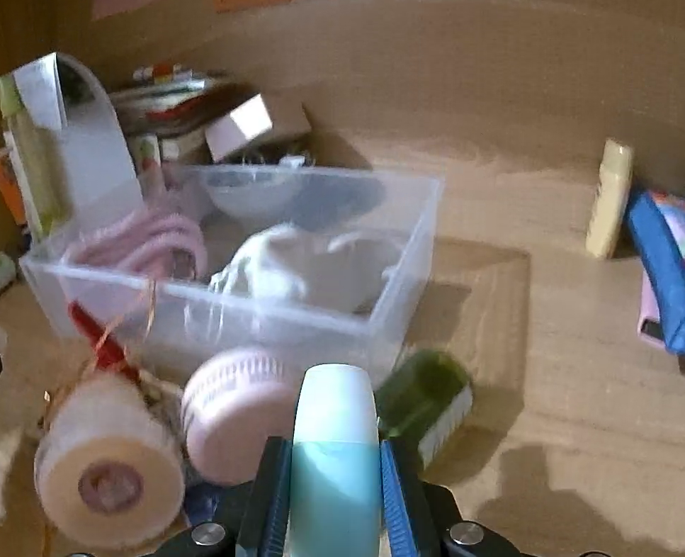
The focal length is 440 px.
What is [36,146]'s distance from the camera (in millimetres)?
361

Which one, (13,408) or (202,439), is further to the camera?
(13,408)

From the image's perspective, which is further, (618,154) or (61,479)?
(618,154)

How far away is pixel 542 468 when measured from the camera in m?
0.18

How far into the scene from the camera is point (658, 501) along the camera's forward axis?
153 millimetres

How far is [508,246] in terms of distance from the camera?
0.36 metres

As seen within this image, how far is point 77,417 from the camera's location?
0.15 m

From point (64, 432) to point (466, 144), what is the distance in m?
0.37

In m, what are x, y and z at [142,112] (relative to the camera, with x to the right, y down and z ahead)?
(-0.169, -0.148, 0.330)

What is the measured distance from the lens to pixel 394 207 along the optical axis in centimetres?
30.9

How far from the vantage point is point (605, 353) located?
0.795 feet

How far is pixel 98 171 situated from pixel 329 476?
0.39 m

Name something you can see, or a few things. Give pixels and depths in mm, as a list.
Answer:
- white cap (336, 404): 118 mm
- bin (410, 256): 210 mm
- cream bottle (612, 199): 299 mm
- pink round case (240, 412): 156 mm
- green brush (424, 397): 183 mm
- white tape roll (112, 482): 145 mm

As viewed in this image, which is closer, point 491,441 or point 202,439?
point 202,439

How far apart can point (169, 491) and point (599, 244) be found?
0.36 m

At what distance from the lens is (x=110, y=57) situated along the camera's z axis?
0.44 meters

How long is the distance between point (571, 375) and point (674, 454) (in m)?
0.08

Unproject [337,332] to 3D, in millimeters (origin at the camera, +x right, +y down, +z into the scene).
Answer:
(-2, 22, 177)
